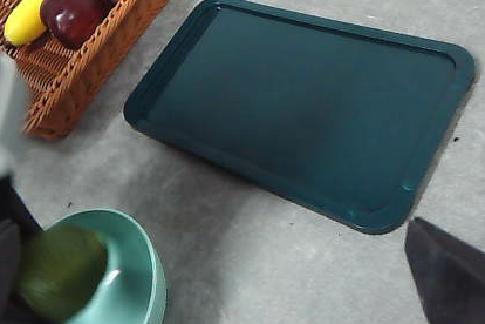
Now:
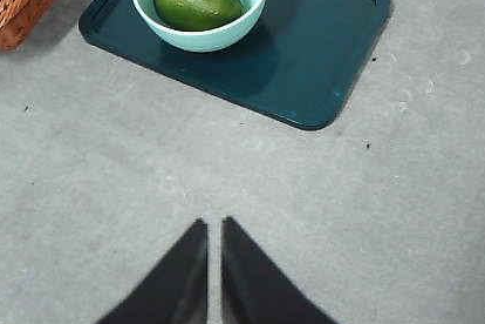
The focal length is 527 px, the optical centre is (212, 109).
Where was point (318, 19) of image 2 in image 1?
[383, 90]
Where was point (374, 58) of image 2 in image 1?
[456, 137]
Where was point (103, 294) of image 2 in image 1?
out of view
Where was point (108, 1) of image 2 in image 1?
[154, 82]
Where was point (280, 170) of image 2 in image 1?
[336, 287]
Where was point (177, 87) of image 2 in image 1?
[221, 178]
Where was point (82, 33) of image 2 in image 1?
[127, 119]
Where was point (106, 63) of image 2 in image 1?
[149, 152]
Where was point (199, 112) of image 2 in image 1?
[244, 209]
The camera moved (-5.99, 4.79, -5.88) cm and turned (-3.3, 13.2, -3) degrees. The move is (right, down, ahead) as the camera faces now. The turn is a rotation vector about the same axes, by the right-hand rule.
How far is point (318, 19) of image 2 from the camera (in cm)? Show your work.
In image 1: (383, 90)
Lens distortion: small
Corrected for the turn = (383, 90) rotated by (3.3, -13.2, 3) degrees = (258, 66)
Shift in x = 258 - 318 = -60 px
Pixels from centre = 258 - 212 = 46 px
Depth = (focal length * move right - pixels from centre * move ahead) / shift = (527 * (-5.99) - 46 * (-5.88)) / (-60) = (-3156.73 - (-270.48)) / (-60) = -2886.25 / (-60) = 48.1 cm
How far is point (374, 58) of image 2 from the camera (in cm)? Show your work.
In image 1: (456, 137)
Lens distortion: small
Corrected for the turn = (456, 137) rotated by (3.3, -13.2, 3) degrees = (319, 114)
Shift in y = 114 - 58 = 56 px
Pixels from centre = 114 - 109 = 5 px
Depth = (focal length * move down - pixels from centre * move ahead) / shift = (527 * 4.79 - 5 * (-5.88)) / 56 = (2524.33 - (-29.4)) / 56 = 2553.73 / 56 = 45.6 cm
